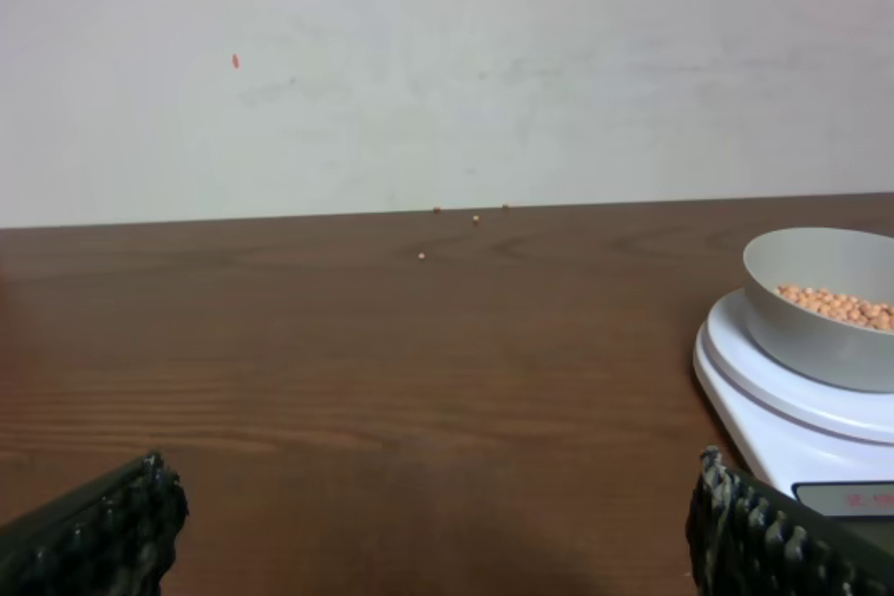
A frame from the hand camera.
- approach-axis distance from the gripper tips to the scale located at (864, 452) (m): 0.138
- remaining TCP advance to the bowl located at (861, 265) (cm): 24.3
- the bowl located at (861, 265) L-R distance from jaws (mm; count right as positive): +263
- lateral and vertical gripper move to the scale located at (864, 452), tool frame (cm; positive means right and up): [+21.1, -11.3]
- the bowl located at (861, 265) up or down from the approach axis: down
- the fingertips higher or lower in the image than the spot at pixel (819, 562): higher
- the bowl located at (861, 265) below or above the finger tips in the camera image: above
